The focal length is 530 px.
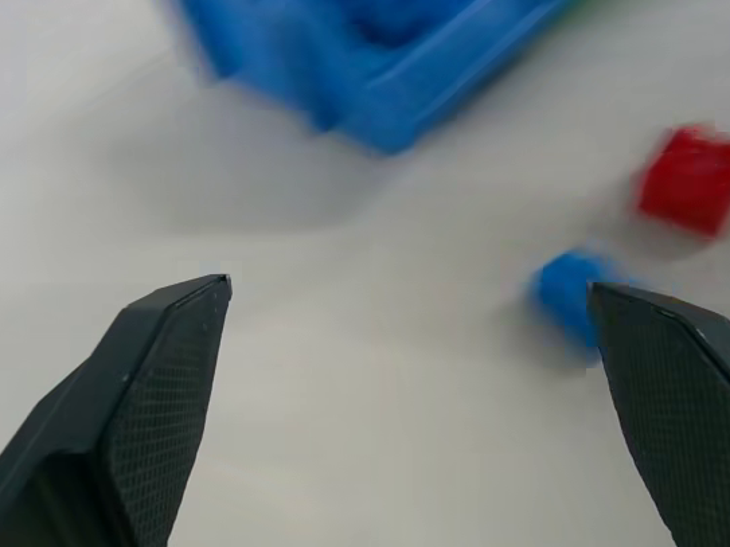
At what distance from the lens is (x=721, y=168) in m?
0.183

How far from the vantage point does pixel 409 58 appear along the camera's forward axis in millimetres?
223

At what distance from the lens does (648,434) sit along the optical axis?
8.0 cm

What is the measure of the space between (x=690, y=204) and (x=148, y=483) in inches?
7.51

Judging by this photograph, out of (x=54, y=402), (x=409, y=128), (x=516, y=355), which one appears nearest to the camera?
(x=54, y=402)

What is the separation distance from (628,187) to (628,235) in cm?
2.4

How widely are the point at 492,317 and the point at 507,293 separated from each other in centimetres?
1.1

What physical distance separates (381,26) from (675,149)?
171 millimetres

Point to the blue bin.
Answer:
(385,32)

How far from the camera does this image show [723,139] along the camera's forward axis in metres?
0.193

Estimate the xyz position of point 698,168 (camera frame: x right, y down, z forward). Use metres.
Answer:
(0.120, -0.038, 0.186)

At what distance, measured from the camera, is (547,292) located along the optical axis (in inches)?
7.05

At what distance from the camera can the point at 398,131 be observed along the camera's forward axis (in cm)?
23.0

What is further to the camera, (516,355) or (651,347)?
(516,355)

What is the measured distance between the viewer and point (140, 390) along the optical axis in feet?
0.212

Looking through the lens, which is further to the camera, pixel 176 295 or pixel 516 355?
pixel 516 355

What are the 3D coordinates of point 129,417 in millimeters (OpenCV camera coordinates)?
(-28, 17, 62)

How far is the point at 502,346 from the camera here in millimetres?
173
